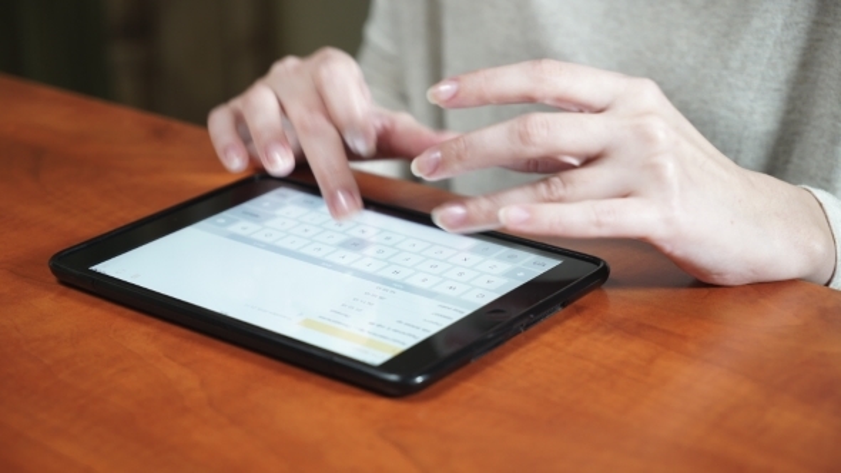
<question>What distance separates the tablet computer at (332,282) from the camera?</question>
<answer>I'd say 24.4 in.</answer>
